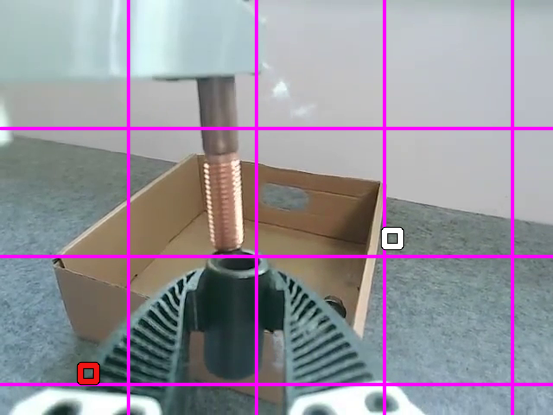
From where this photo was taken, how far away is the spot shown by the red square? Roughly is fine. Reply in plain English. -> From the lens, the spot shown by the red square is about 3 inches away.
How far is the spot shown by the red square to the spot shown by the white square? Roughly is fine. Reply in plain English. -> Measured in 3D, the distance from the spot shown by the red square to the spot shown by the white square is 14 inches.
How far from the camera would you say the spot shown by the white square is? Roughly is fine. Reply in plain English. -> The camera depth at the spot shown by the white square is 16 inches.
